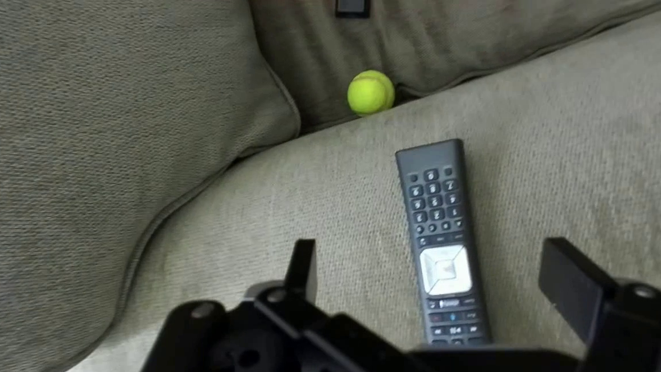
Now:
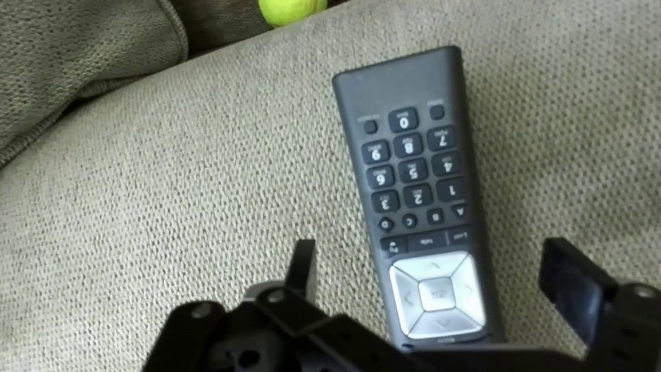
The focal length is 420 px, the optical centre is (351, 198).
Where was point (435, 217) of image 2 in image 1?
[445, 226]
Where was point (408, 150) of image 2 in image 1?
[432, 190]
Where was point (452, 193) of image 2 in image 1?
[454, 213]
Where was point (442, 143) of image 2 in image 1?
[450, 187]
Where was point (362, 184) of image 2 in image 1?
[408, 208]
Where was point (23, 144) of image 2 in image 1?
[208, 183]
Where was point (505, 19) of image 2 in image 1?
[495, 122]
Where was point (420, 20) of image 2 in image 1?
[448, 120]
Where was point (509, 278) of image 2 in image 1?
[490, 267]
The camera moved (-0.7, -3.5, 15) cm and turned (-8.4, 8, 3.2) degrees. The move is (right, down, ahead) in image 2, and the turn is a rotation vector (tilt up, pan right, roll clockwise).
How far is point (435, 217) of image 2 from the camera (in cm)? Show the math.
Match in image 1: (445, 226)
Lens distortion: small
Corrected for the turn = (445, 226) rotated by (8.4, -8, -3.2) degrees = (385, 161)
Disparity in y = 161 - 217 = -56 px
Pixels from centre = 161 - 198 = -37 px
Depth = (focal length * move down - pixels from centre * move ahead) / disparity = (420 * (-3.5) - (-37) * 15) / (-56) = (-1470 - (-555)) / (-56) = -915 / (-56) = 16.3 cm
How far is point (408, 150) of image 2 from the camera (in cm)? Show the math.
Match in image 1: (432, 190)
Lens distortion: small
Corrected for the turn = (432, 190) rotated by (8.4, -8, -3.2) degrees = (371, 125)
Disparity in x = 371 - 408 = -37 px
Pixels from centre = 371 - 351 = 20 px
Depth = (focal length * move right - pixels from centre * move ahead) / disparity = (420 * (-0.7) - 20 * 15) / (-37) = (-294 - 300) / (-37) = -594 / (-37) = 16.1 cm
